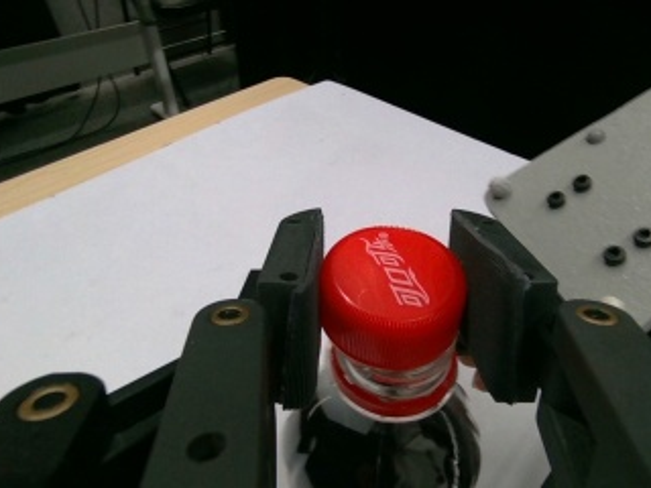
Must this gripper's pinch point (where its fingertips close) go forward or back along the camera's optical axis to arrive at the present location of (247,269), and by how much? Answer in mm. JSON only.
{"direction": "forward", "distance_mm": 267}

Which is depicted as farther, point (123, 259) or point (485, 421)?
point (123, 259)

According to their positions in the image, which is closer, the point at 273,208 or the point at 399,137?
the point at 273,208

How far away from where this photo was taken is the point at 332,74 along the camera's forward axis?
1.242 m

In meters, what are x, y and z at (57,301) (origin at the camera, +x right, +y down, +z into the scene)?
(-0.208, 0.045, 0.357)

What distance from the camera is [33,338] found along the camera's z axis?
33.3cm

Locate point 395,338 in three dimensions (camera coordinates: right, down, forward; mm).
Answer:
(14, 18, 86)

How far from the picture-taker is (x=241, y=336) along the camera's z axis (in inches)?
2.73

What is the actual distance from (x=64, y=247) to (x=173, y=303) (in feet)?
0.422

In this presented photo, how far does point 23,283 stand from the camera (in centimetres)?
37.2

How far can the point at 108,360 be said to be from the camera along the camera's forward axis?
1.045 feet

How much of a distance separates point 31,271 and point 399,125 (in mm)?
417

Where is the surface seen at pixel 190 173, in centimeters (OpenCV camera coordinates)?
(-14.2, -7.4, 47.9)

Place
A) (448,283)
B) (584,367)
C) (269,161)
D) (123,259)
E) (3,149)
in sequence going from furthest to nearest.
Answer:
(3,149) → (269,161) → (123,259) → (448,283) → (584,367)

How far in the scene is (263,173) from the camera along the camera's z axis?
47.7cm

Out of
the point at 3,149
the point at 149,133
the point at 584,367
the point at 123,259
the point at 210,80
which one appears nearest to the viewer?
the point at 584,367

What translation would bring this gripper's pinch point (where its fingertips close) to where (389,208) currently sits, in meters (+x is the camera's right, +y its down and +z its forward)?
(0.046, -0.037, 0.324)

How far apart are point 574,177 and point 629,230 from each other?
0.020 m

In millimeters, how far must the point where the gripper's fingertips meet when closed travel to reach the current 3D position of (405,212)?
326

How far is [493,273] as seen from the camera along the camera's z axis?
0.273ft

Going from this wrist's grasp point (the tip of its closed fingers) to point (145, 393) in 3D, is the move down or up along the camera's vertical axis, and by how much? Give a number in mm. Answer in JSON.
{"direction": "down", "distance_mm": 22}

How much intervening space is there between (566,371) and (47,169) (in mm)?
571

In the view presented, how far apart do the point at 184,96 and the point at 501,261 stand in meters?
2.018

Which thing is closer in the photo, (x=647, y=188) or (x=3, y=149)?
(x=647, y=188)

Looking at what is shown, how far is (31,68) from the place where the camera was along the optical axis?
4.807 ft

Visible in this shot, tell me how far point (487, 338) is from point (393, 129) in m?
0.490

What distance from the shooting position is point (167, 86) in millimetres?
1704
